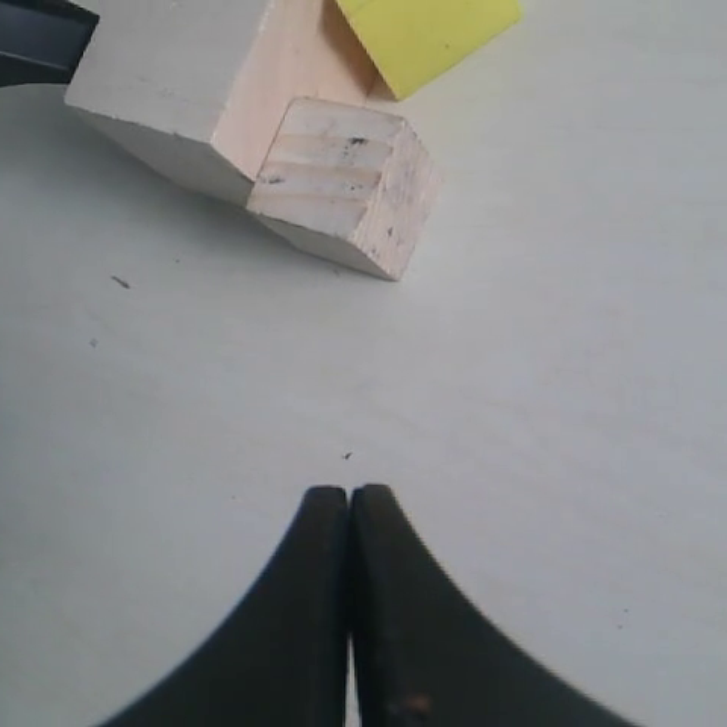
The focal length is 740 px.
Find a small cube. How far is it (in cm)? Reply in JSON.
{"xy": [347, 185], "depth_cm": 26.9}
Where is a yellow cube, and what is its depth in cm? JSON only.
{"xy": [414, 38], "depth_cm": 30.2}
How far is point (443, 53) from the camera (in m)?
0.314
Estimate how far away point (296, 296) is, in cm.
32.8
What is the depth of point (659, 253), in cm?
27.0
